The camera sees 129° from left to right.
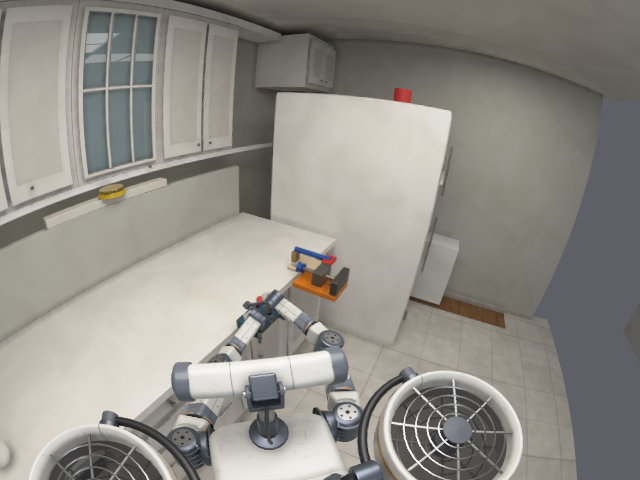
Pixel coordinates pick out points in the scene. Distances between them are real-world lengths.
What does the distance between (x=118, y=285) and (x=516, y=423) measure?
1.822 meters

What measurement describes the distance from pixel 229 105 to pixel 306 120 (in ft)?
2.215

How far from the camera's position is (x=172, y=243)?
5.965 feet

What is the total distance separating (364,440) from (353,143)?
178.8 centimetres

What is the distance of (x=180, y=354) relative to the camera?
102.1cm

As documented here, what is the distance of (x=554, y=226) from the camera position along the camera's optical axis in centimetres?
226.9

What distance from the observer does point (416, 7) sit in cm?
140.5

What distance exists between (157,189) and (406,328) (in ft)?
7.999

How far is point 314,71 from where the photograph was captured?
2402mm

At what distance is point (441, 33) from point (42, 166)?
115.76 inches

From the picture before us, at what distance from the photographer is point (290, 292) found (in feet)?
5.782

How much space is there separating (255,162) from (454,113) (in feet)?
7.191

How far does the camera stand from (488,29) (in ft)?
4.621

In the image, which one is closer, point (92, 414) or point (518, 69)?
point (92, 414)

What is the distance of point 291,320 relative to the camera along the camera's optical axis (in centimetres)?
89.1

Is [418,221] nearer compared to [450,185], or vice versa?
[418,221]

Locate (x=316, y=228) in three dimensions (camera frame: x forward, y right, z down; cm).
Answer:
(225.4, -2.8, -9.1)

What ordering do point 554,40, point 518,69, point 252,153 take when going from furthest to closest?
point 252,153
point 518,69
point 554,40

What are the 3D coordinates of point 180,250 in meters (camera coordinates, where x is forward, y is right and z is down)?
(1.773, -0.950, 0.071)

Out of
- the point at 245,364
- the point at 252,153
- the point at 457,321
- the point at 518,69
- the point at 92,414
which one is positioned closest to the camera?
the point at 245,364

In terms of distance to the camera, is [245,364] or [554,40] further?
[554,40]

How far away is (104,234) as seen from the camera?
4.265 feet

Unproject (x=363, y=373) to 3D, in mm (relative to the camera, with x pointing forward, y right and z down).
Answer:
(2080, 348, 1066)
